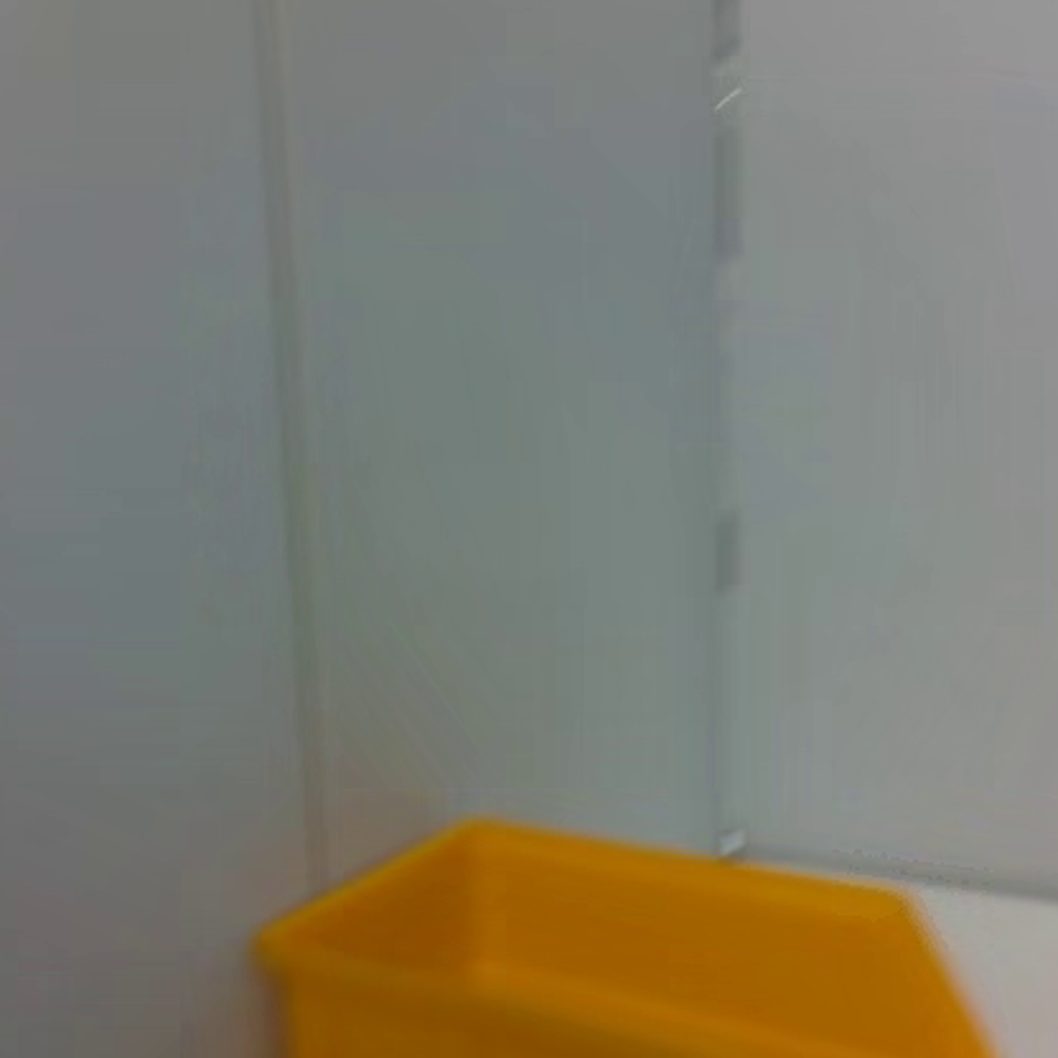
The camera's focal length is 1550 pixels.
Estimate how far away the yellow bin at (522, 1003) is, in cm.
53.6
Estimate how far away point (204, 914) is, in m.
0.523
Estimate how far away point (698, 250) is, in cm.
80.4
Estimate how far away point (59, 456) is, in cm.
45.8
